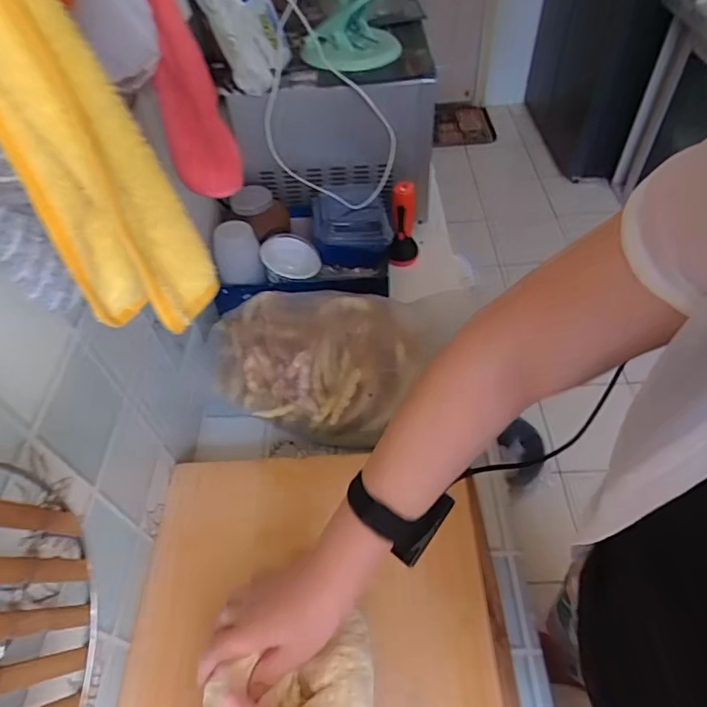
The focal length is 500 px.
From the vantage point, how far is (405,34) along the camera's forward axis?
0.965m

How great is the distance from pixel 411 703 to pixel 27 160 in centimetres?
51.8

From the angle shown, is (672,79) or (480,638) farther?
(672,79)

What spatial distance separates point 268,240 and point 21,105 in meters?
0.565

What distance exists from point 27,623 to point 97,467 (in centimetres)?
26.2

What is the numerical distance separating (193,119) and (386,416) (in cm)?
39.9

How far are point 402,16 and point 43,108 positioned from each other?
3.226 ft

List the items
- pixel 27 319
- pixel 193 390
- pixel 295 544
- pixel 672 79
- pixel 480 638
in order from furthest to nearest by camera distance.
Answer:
pixel 672 79 > pixel 193 390 > pixel 295 544 > pixel 480 638 > pixel 27 319

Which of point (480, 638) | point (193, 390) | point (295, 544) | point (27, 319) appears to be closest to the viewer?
point (27, 319)

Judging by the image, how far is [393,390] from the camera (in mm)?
637

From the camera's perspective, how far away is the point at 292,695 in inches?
16.41

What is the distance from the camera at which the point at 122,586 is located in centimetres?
52.2

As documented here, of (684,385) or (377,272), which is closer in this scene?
(684,385)

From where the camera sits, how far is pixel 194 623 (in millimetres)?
515

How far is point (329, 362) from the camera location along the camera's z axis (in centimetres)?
65.3

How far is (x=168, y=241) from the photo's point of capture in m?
0.371

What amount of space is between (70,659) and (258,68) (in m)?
0.754

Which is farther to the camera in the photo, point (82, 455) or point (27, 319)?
point (82, 455)

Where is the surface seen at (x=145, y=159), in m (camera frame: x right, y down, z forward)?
(-0.138, -0.129, 0.335)

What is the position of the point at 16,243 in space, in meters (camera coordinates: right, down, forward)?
(-0.210, -0.068, 0.313)

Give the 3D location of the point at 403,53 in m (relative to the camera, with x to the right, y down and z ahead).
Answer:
(0.086, -0.513, 0.864)

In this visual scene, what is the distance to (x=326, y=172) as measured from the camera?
89.5 centimetres

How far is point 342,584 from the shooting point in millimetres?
399
